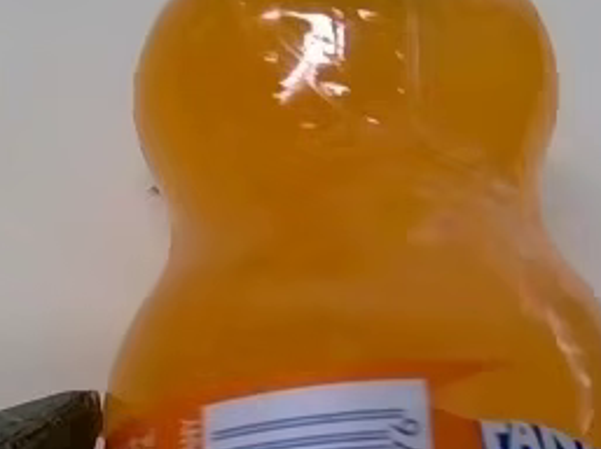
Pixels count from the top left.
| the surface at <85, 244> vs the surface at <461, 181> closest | surface at <461, 181> |
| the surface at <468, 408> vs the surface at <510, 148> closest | surface at <468, 408> |
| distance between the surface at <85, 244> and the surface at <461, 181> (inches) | 2.4 |
